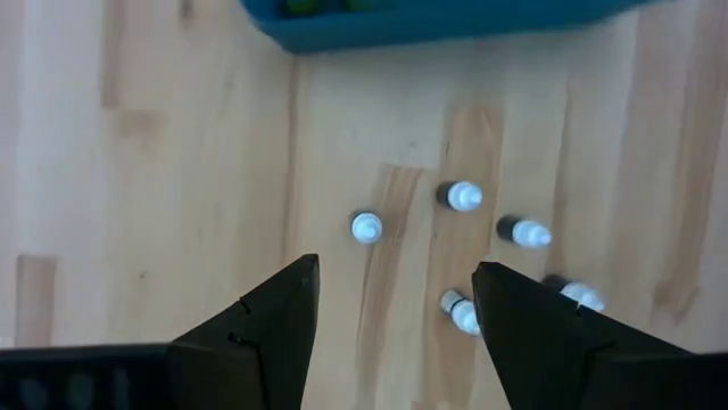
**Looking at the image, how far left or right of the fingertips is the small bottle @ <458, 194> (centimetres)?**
right 4.4 centimetres

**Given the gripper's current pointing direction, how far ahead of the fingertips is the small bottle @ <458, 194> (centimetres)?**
11.1 centimetres

